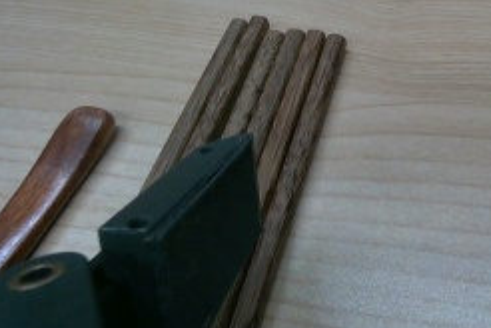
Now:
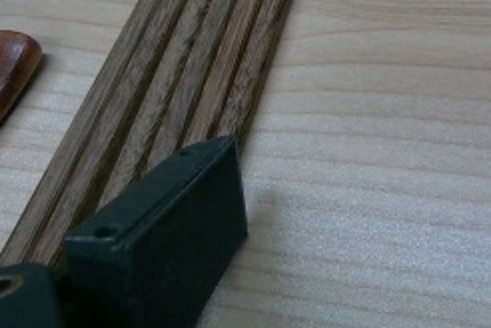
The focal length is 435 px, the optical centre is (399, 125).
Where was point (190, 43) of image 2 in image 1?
[249, 117]
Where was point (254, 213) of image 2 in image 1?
[302, 270]
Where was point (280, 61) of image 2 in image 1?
[323, 132]
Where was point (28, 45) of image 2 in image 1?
[106, 118]
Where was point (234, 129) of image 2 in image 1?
[290, 194]
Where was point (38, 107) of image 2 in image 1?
[110, 173]
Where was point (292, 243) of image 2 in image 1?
[338, 298]
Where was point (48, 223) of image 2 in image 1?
hidden
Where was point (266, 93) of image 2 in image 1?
[312, 160]
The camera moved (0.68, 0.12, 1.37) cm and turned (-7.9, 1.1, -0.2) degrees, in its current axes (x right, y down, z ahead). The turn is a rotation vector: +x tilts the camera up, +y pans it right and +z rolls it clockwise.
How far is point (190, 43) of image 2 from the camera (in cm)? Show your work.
In image 1: (249, 117)
Lens distortion: small
Corrected for the turn = (249, 117) rotated by (7.9, -1.1, 0.2) degrees = (238, 56)
Shift in x = 238 - 190 = 48 px
Pixels from centre = 238 - 399 = -161 px
Depth = (focal length * move right - pixels from centre * move ahead) / shift = (435 * 0.68 - (-161) * 1.37) / 48 = (295.8 - (-220.57)) / 48 = 516.37 / 48 = 10.8 cm
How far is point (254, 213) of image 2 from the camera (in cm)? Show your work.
In image 1: (302, 270)
Lens distortion: small
Corrected for the turn = (302, 270) rotated by (7.9, -1.1, 0.2) degrees = (296, 206)
Shift in x = 296 - 254 = 42 px
Pixels from centre = 296 - 399 = -103 px
Depth = (focal length * move right - pixels from centre * move ahead) / shift = (435 * 0.68 - (-103) * 1.37) / 42 = (295.8 - (-141.11)) / 42 = 436.91 / 42 = 10.4 cm
